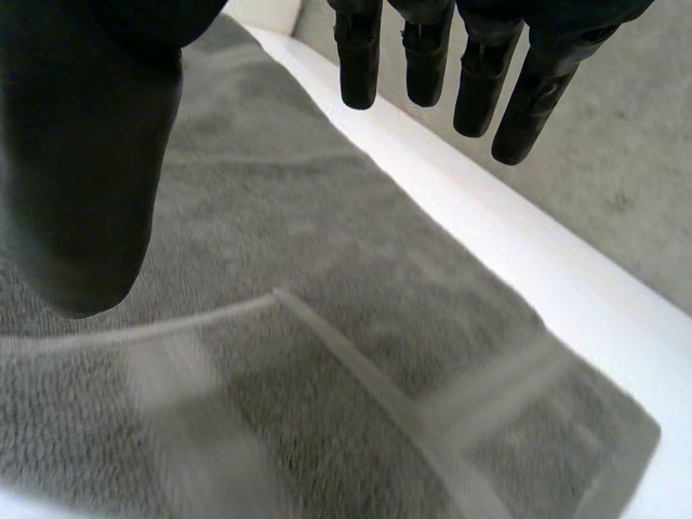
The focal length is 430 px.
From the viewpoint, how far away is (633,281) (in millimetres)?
581

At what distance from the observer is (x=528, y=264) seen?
1.654 feet

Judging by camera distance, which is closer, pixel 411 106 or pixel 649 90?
pixel 649 90

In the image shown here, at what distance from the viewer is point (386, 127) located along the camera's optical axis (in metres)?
0.69

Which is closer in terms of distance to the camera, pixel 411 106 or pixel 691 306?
pixel 691 306

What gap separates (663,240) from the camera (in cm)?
57.1

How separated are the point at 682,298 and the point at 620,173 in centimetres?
18.8

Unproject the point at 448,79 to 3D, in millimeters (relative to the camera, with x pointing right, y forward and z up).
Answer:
(186, 745, 310)

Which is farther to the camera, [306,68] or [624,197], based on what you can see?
[306,68]

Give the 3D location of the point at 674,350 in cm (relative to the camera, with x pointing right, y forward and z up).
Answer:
(37.8, 48.1, -10.8)

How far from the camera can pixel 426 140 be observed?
0.72 metres

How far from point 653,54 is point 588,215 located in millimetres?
221

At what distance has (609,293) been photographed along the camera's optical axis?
528mm

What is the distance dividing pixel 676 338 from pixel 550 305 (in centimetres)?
18.6

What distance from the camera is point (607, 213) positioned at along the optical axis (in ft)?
2.01

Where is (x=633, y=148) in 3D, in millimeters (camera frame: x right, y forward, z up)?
(400, 580, 148)

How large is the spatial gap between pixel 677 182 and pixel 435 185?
1.032 feet

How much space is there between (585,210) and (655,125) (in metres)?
0.14

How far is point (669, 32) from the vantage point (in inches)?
21.17

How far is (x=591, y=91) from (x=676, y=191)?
0.18 meters

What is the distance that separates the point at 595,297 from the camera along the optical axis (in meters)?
0.51
